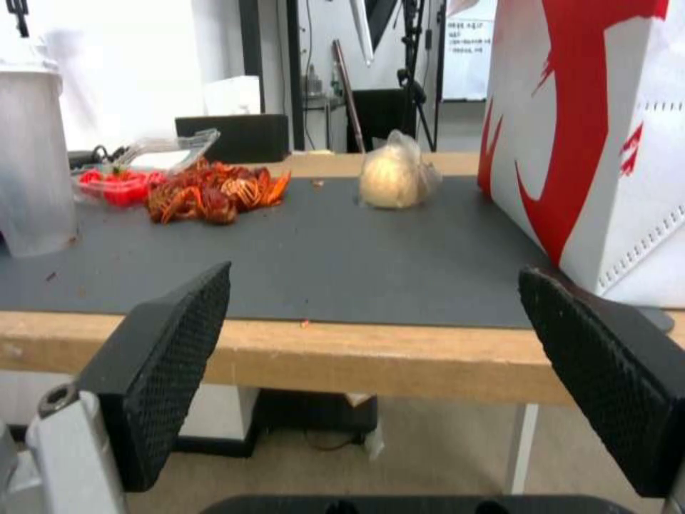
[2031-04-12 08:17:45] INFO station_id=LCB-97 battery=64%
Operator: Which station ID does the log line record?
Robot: LCB-97
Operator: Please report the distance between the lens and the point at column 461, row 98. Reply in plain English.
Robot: From where the picture was taken, the point at column 461, row 98 is about 243.7 cm away.
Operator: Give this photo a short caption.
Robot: Leftovers on a table, seen past an open gripper
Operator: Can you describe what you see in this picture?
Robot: Beyond two black gripper fingers, a wooden-edged table with a dark grey mat holds a pile of what look like crayfish or their shells, a clear plastic tray with red items, a translucent cup, a pale bundle in a clear bag and a large white and red paper bag.
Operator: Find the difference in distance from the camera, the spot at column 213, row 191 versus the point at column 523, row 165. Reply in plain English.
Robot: The distance from the camera to the spot at column 213, row 191 exceeds that to the point at column 523, row 165 by 8.9 cm.
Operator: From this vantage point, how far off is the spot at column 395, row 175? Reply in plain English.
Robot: In camera coordinates, the spot at column 395, row 175 has a depth of 42.2 cm.
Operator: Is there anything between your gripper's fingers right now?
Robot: No, nothing is held
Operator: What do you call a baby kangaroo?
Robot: A joey
